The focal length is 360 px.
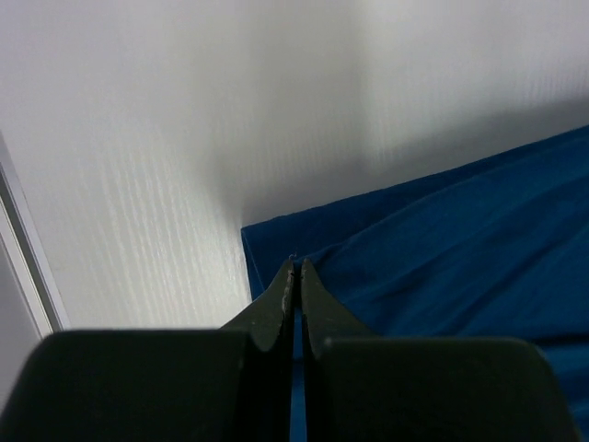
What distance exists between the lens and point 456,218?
0.690 feet

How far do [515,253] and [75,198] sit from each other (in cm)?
26.9

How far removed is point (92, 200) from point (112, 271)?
0.04 m

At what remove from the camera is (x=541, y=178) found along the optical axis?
0.694ft

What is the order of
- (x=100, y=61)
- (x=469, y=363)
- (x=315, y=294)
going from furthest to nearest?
(x=100, y=61), (x=315, y=294), (x=469, y=363)

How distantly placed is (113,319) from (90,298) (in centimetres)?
1.9

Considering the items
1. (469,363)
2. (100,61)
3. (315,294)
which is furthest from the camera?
(100,61)

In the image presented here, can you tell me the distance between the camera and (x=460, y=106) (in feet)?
0.68

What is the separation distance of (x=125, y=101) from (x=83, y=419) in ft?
0.65

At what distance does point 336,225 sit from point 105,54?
0.506 feet

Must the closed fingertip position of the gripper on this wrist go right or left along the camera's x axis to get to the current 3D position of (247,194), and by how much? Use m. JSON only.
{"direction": "left", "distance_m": 0.029}

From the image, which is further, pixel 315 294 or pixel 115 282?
pixel 115 282

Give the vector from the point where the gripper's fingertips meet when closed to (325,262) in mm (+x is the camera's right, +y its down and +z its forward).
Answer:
(16, 4, 56)

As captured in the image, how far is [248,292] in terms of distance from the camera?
22.9cm

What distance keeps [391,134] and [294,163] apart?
5.8 cm

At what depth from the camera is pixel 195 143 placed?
0.20m

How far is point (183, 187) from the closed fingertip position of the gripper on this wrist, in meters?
0.10

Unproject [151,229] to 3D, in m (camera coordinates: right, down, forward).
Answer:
(-0.088, 0.004, 0.214)

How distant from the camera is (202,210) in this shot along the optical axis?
21.2cm

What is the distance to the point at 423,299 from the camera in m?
0.22

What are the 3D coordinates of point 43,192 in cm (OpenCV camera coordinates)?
(-14.6, -1.7, 20.4)

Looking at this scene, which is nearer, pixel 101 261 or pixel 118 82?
pixel 118 82

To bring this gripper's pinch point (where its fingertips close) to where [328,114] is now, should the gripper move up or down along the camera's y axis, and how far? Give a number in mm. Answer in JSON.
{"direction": "up", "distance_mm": 79}

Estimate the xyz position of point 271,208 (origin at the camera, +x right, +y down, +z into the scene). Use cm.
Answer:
(-1.7, -0.8, 21.5)

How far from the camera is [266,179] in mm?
210

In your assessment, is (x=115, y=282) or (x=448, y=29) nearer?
(x=448, y=29)

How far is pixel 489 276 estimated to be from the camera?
22.7 cm
